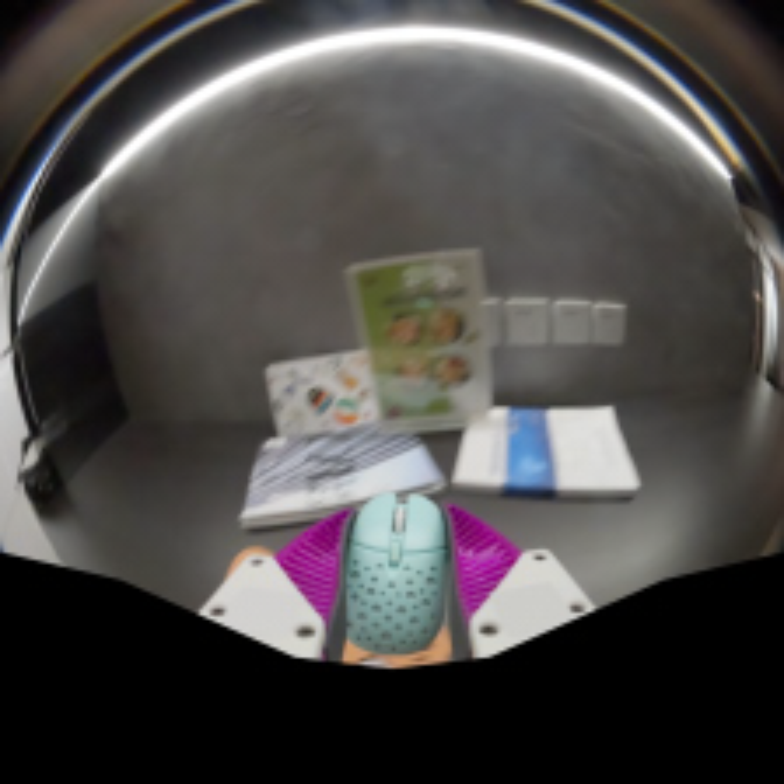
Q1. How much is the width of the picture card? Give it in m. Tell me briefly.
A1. Around 0.196 metres across.

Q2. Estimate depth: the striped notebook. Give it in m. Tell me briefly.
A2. Somewhere near 0.457 metres.

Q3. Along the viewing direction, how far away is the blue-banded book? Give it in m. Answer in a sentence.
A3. The depth is 0.450 metres.

